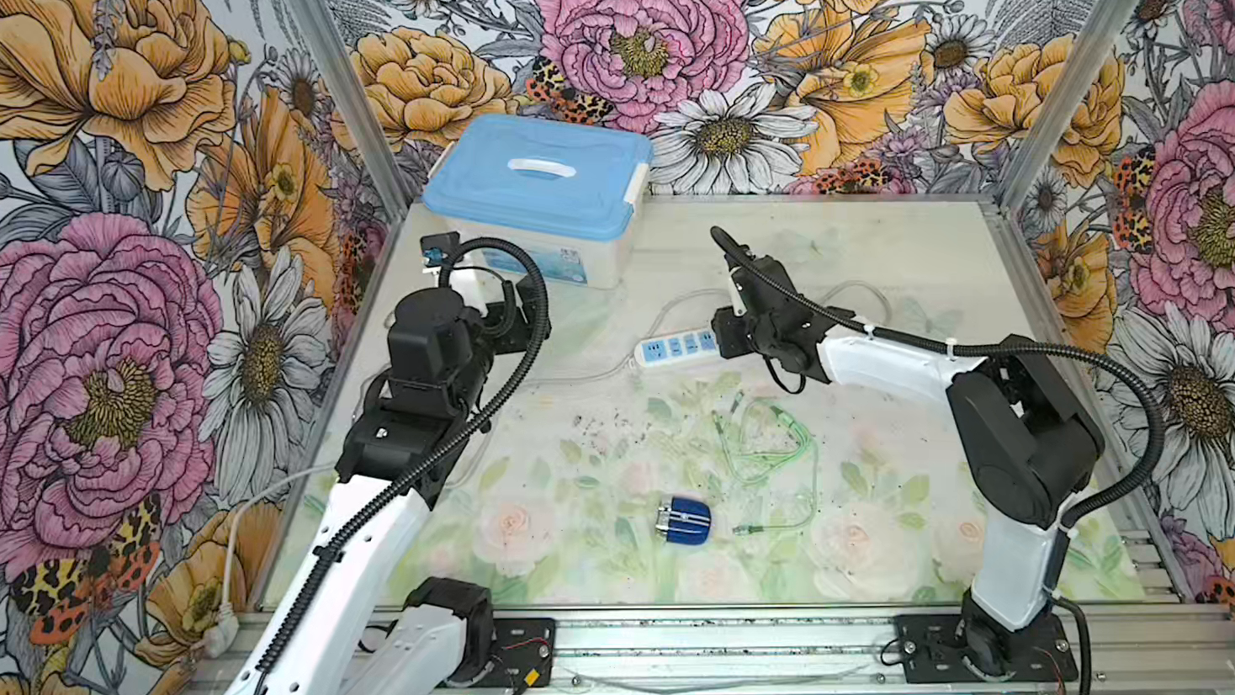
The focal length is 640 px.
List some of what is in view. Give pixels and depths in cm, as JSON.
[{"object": "green charging cable", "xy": [814, 446], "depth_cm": 92.7}, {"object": "aluminium front rail", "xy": [602, 651], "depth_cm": 76.9}, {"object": "blue electric shaver", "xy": [686, 521], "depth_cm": 82.4}, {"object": "blue lid storage box", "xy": [562, 192], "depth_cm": 101.0}]
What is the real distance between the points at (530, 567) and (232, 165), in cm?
63.4
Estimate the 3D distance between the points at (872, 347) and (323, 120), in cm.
90.5
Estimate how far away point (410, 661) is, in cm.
57.0
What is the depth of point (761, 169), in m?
1.24
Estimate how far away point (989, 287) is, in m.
1.11
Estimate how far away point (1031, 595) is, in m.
0.61
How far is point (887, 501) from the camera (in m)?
0.87
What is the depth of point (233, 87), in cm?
80.9
